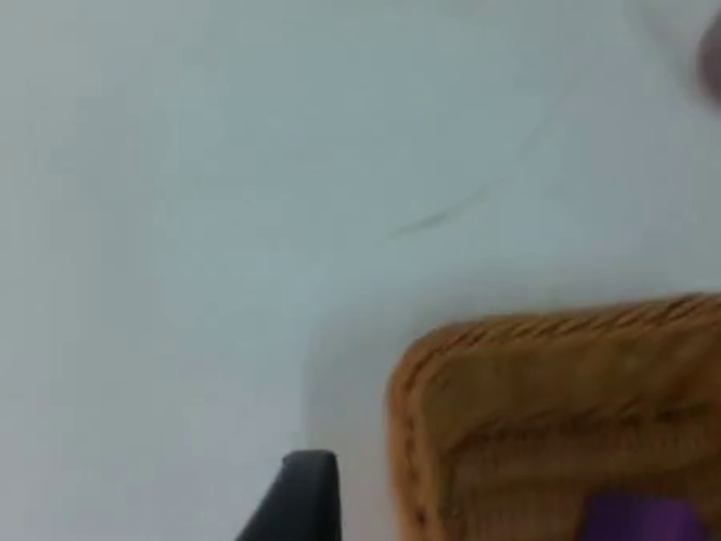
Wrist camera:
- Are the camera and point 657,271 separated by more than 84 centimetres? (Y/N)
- N
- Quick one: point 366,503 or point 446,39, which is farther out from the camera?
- point 446,39
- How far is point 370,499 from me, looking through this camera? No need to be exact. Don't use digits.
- forty-three centimetres
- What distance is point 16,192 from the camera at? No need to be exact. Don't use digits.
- forty-five centimetres
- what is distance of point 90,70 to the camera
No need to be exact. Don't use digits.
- forty-eight centimetres
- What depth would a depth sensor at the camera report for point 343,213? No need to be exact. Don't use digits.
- forty-eight centimetres
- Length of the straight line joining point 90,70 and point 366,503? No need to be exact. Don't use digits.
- twenty-four centimetres
